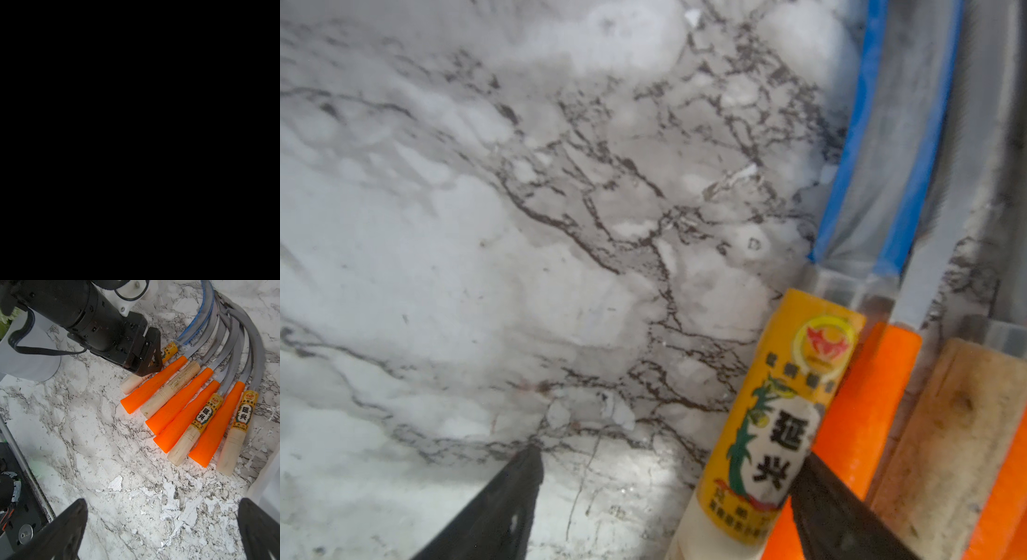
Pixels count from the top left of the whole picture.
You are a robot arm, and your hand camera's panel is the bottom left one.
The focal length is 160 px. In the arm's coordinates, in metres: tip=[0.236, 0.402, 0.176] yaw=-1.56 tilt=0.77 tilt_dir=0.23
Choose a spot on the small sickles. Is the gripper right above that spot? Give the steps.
Small sickles: pixel (187, 401)
Spot straight below the gripper: (179, 483)
Error right in the picture ≈ 0.018 m
Error up in the picture ≈ 0.126 m
Picture right, in the arm's axes = (cos(yaw), sin(yaw)) = (cos(-1.56), sin(-1.56)) = (0.011, -1.000)
Picture up, in the arm's axes = (-sin(yaw), cos(yaw)) = (1.000, 0.011)
Move = error right · picture right + error up · picture up = 0.018 · (0.011, -1.000) + 0.126 · (1.000, 0.011) = (0.126, -0.017) m
Target = tip + move = (0.236, 0.402) + (0.126, -0.017) = (0.362, 0.385) m
Distance to move = √(0.126² + (-0.017)²) = 0.127 m
Lined up (within 0.02 m)? 0.127 ≥ 0.02, so no
